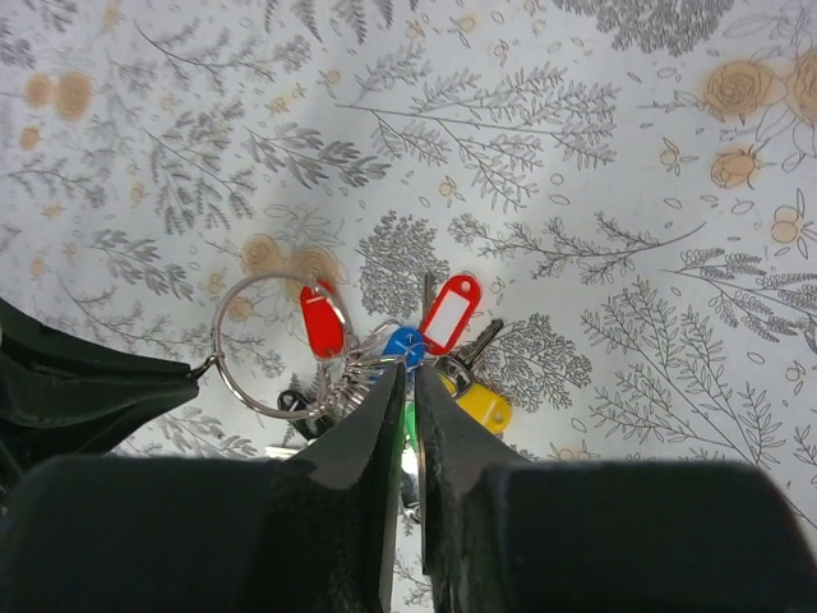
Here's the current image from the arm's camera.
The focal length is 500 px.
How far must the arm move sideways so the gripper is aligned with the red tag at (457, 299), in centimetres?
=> Should be 2.5 cm right.
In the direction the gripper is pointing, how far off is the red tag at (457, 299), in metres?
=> Close to 0.102 m.
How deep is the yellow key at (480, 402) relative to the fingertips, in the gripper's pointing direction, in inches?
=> 2.2 in along the approach axis.
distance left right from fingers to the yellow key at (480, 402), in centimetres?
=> Approximately 3.7 cm right.
